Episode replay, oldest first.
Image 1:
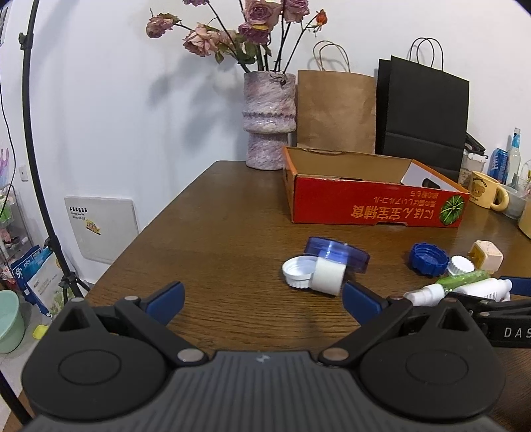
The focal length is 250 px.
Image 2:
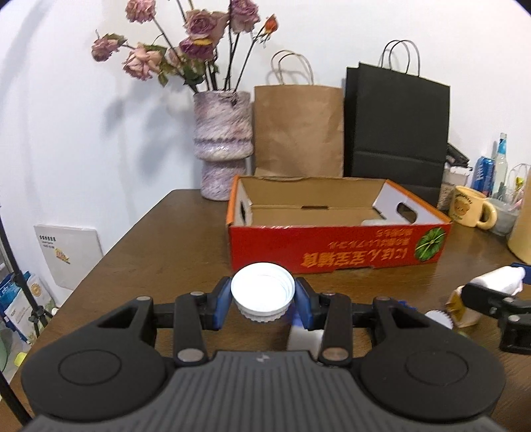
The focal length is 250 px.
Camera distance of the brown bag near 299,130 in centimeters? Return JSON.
{"estimate_cm": 52.0}
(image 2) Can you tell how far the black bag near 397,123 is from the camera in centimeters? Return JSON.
{"estimate_cm": 45.7}
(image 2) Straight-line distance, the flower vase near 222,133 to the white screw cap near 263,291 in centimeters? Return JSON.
{"estimate_cm": 40.4}
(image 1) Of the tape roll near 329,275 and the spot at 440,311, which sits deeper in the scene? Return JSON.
{"estimate": "tape roll near 329,275"}
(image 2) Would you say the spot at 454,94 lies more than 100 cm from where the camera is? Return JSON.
{"estimate": false}
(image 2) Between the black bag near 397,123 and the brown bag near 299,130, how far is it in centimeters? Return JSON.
{"estimate_cm": 22.4}
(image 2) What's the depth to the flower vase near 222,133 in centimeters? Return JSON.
{"estimate_cm": 46.9}
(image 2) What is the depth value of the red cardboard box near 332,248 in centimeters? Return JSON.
{"estimate_cm": 29.1}
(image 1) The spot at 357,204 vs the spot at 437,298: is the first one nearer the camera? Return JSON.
{"estimate": false}
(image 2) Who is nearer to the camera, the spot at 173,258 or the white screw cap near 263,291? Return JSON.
{"estimate": "white screw cap near 263,291"}
